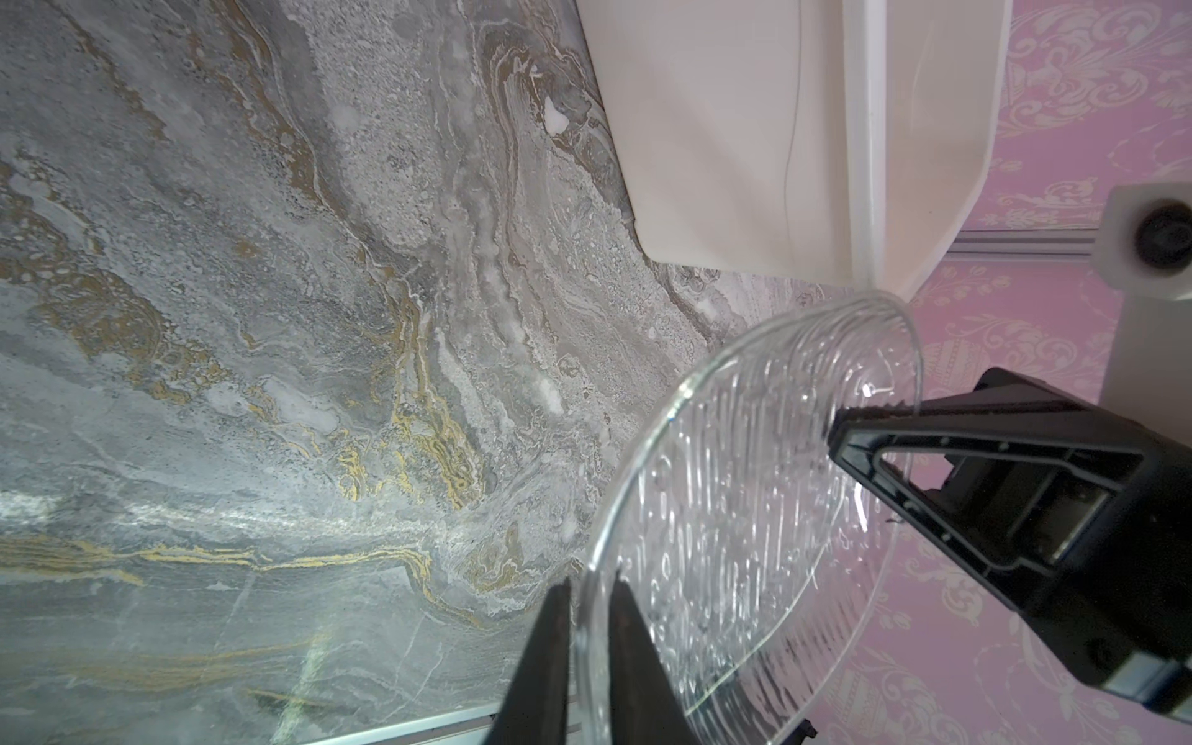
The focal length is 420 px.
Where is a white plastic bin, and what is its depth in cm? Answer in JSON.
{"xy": [801, 120], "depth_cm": 19.8}
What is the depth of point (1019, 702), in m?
0.57
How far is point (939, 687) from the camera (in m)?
0.63
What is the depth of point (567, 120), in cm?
28.3
